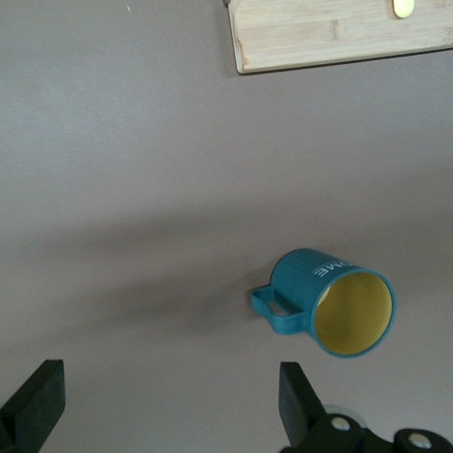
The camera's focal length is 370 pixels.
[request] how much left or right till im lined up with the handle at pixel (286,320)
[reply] Right by 8.7 cm.
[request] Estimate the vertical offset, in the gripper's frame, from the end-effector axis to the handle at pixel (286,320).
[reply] Down by 2.7 cm.
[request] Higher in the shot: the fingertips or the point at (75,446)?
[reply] The fingertips.
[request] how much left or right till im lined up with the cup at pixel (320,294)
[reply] Right by 11.1 cm.
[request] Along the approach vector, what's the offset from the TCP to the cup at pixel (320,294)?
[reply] 13.5 cm.
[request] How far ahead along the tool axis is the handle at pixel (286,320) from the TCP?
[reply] 14.5 cm.
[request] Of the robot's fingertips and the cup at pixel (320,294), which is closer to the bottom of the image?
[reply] The robot's fingertips.
